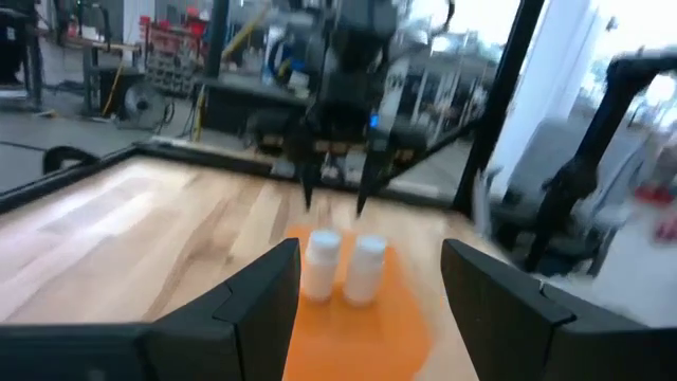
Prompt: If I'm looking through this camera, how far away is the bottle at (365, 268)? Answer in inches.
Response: 15.6 inches or so.

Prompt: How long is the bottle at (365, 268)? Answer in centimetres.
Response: Somewhere around 8.4 centimetres.

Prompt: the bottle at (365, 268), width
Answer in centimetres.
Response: Close to 3.8 centimetres.

